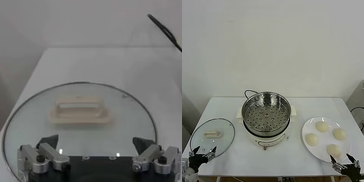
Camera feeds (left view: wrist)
**Can I get the width of the cream handle @ (x=81, y=113) in cm? Round it. Tell me briefly.**
The cream handle @ (x=81, y=113) measures 5cm across.

**Give the depth of the cream handle @ (x=81, y=113) relative to the camera. Use cm. Round it. Tell me briefly.**
Relative to the camera, the cream handle @ (x=81, y=113) sits at a depth of 33cm.

**How long is the cream handle @ (x=81, y=113), as best you can tell in cm? Round it. Tell me briefly.**
At full length, the cream handle @ (x=81, y=113) measures close to 10cm.

